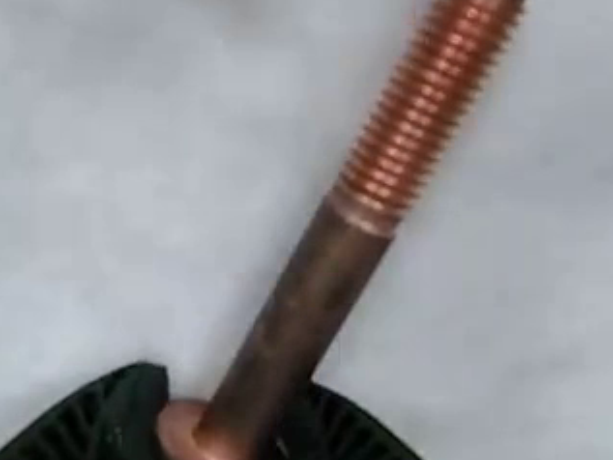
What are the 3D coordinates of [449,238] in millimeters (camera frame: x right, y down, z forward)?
(22, 1, 137)

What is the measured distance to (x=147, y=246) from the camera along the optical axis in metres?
0.13

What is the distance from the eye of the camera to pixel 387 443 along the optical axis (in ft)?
0.37

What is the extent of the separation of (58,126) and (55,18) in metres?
0.01

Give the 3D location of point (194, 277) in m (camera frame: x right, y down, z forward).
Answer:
(-0.017, 0.007, 0.134)

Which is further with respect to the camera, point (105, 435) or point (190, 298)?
point (190, 298)

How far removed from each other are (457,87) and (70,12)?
0.05 meters

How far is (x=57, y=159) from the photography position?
126 millimetres

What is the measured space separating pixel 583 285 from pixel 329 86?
0.168ft

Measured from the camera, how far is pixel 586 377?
5.71 inches

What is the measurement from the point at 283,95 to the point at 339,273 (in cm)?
2.7

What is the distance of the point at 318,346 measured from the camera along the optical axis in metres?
0.12

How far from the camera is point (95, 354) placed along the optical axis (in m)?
0.14

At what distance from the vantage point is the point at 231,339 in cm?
13.8

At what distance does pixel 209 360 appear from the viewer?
13.9cm
